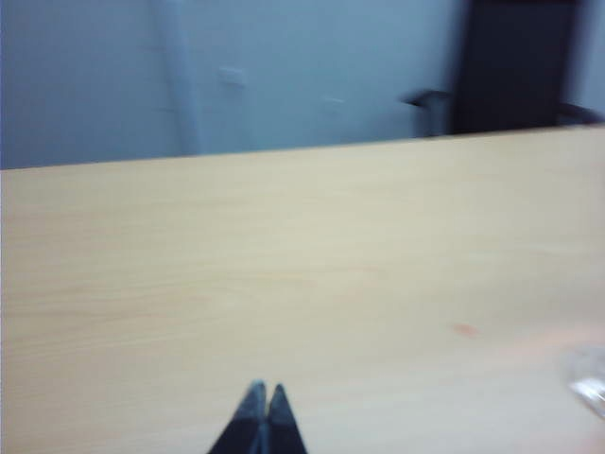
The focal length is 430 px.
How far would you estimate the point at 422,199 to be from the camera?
547 mm

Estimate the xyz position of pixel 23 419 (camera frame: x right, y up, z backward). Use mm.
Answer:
(-181, -120, -269)

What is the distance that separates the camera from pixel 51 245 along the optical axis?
1.482 feet

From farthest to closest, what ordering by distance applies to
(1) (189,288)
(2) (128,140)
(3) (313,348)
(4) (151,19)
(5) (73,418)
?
(2) (128,140) > (4) (151,19) > (1) (189,288) > (3) (313,348) > (5) (73,418)

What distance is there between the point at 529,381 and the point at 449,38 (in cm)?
184.2

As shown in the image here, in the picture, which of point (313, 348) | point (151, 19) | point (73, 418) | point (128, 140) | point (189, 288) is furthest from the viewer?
point (128, 140)

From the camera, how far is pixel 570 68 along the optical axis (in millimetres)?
1540

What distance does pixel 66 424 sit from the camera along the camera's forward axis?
0.266 meters

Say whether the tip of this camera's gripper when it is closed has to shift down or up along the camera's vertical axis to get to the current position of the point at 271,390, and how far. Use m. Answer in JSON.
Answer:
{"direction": "down", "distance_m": 0.071}

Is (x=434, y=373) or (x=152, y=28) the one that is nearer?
(x=434, y=373)

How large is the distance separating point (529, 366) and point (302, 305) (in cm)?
17.5

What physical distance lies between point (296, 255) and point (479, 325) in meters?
0.181

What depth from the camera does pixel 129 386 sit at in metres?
0.292

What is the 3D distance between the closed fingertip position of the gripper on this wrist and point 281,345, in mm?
235

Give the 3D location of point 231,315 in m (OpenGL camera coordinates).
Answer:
(-0.065, -0.072, -0.354)

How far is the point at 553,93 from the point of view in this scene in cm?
157.8

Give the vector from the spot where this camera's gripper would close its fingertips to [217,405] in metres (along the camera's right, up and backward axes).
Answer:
(-0.051, -0.077, -0.184)

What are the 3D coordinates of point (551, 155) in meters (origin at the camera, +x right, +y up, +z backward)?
(0.382, 0.115, -0.685)

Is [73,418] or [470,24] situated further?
[470,24]

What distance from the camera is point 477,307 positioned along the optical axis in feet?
1.185

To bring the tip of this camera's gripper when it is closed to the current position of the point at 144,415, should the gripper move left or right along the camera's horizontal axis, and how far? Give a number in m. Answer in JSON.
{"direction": "left", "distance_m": 0.096}

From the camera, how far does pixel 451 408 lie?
27.5cm

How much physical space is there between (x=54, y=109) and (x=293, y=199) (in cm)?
148.6

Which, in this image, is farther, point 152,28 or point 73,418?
point 152,28

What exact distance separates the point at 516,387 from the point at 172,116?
1.698m

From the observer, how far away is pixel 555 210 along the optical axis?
519 mm

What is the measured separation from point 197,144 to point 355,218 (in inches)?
57.11
